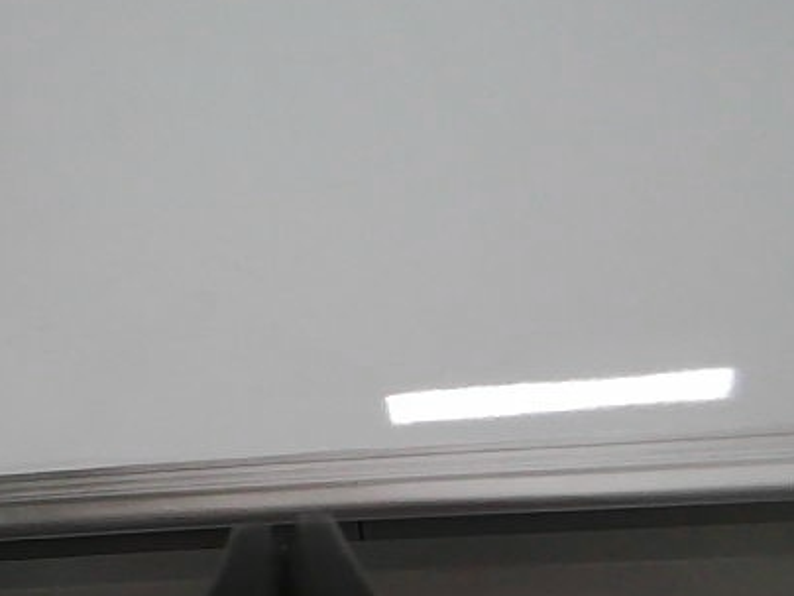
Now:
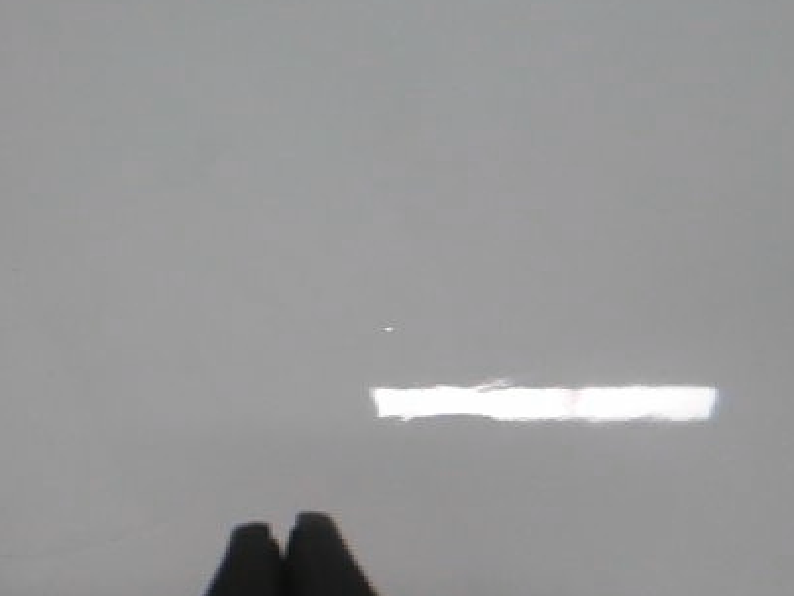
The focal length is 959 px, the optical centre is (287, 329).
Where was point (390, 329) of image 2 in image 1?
[325, 63]
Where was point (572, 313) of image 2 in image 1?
[526, 17]
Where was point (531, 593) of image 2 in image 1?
[503, 329]
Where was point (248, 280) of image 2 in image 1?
[166, 30]
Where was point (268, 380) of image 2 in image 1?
[195, 136]
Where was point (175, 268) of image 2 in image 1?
[86, 28]
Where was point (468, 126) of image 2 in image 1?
out of view
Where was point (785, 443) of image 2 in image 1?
[776, 126]
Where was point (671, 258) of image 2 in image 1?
out of view
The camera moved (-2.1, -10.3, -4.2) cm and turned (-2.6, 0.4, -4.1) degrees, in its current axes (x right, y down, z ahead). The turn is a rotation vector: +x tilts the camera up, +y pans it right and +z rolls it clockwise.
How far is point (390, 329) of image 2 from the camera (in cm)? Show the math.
Match in image 1: (325, 63)
Lens distortion: small
Corrected for the turn = (325, 63) rotated by (2.6, -0.4, 4.1) degrees = (340, 19)
Shift in y = 19 - 329 = -310 px
Pixels from centre = 19 - 329 = -310 px
Depth = (focal length · move down - pixels from centre · move ahead) / shift = (959 · (-10.3) - (-310) · (-4.2)) / (-310) = (-9877.7 - 1302) / (-310) = -11179.7 / (-310) = 36.1 cm
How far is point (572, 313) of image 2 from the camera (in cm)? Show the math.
Match in image 1: (526, 17)
Lens distortion: small
Corrected for the turn = (526, 17) rotated by (2.6, -0.4, 4.1) degrees = (546, -13)
Shift in y = -13 - 313 = -326 px
Pixels from centre = -13 - 329 = -342 px
Depth = (focal length · move down - pixels from centre · move ahead) / shift = (959 · (-10.3) - (-342) · (-4.2)) / (-326) = (-9877.7 - 1436.4) / (-326) = -11314.1 / (-326) = 34.7 cm
